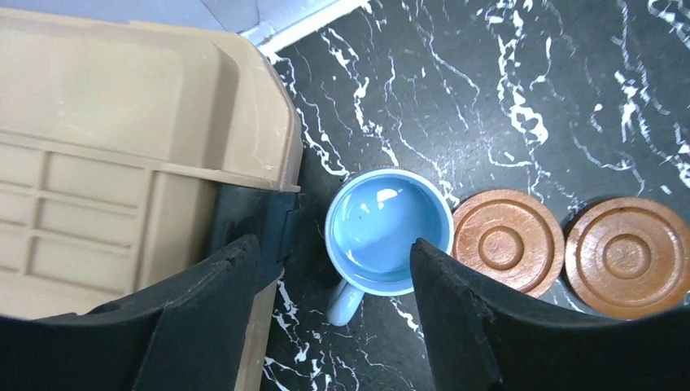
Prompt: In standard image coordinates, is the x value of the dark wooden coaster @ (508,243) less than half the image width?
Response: No.

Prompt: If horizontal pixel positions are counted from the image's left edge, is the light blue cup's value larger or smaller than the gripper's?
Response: Larger.

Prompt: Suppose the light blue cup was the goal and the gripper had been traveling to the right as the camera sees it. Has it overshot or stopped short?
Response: Stopped short.

